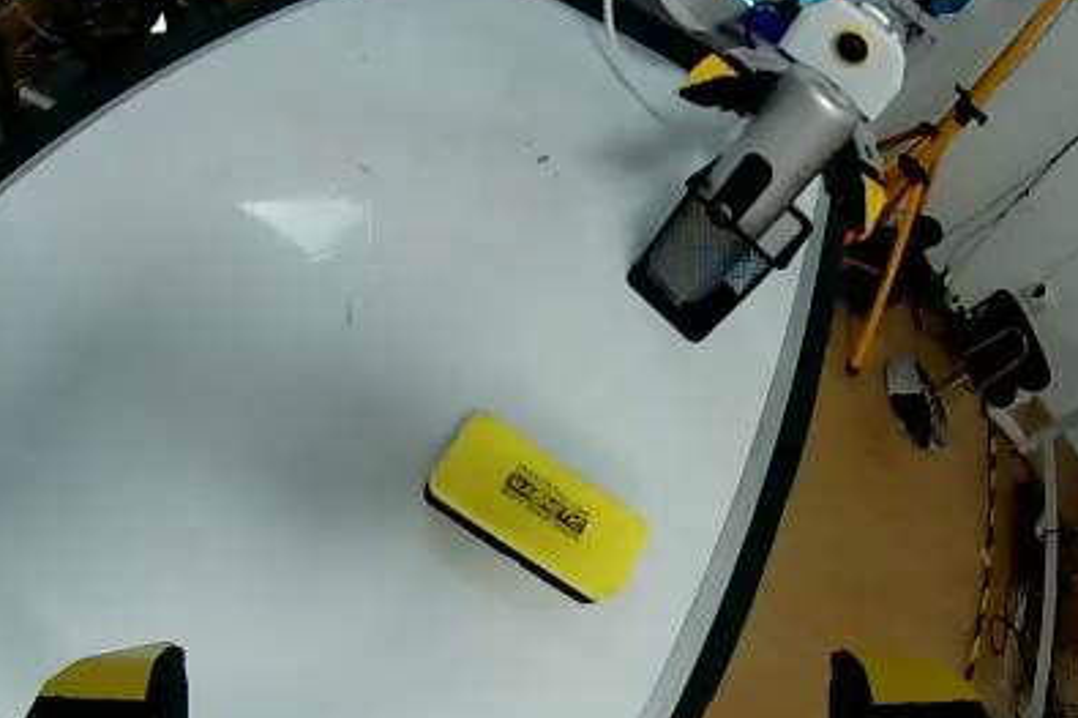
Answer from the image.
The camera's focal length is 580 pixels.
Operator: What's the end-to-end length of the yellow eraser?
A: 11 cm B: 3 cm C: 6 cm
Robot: A
